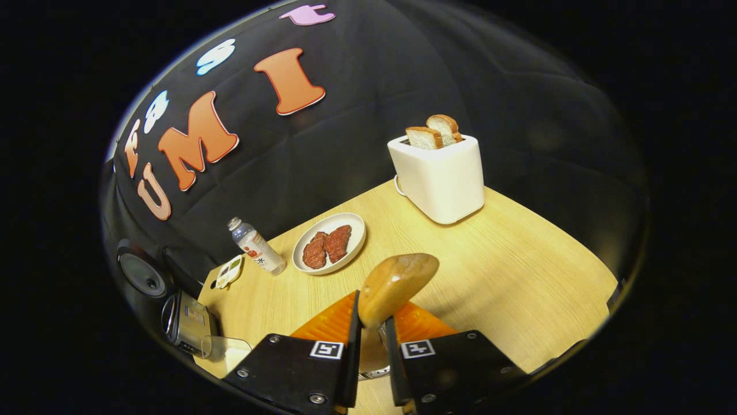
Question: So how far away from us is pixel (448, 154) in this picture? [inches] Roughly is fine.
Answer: 10 in

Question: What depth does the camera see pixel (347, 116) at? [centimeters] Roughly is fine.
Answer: 52 cm

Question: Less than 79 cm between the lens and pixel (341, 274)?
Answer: yes

